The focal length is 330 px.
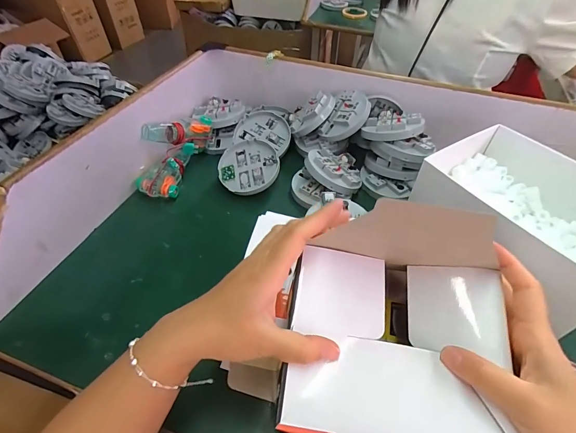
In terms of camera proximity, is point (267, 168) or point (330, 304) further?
point (267, 168)

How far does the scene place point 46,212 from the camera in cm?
41.1

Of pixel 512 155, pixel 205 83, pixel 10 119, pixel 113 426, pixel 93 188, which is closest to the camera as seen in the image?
pixel 113 426

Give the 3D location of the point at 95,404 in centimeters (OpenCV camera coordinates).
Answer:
(-14.8, 14.5, 25.5)

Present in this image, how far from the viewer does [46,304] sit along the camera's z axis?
1.476ft

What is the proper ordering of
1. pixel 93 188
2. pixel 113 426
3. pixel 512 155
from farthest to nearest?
pixel 512 155 → pixel 93 188 → pixel 113 426

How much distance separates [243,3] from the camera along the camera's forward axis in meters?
1.549

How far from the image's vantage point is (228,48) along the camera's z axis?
0.665 m

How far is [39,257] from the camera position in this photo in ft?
1.384

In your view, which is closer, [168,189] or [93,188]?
[93,188]

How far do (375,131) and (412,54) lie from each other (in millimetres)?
371

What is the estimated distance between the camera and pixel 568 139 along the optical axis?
0.545 metres

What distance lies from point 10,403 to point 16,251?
57.8 centimetres

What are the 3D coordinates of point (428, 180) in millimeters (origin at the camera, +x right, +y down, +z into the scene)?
(192, -49, 452)

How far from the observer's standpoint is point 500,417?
0.763 ft

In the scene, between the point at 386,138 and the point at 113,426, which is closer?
the point at 113,426

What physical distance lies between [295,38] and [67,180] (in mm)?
1432

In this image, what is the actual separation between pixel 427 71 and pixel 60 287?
855 millimetres

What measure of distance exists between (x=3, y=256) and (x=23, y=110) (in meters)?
0.657

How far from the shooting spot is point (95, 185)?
0.476 metres

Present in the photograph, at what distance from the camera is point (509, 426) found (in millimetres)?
230

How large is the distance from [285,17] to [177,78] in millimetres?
1309

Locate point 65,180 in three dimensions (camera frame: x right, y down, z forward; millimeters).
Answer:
(-287, -47, 426)
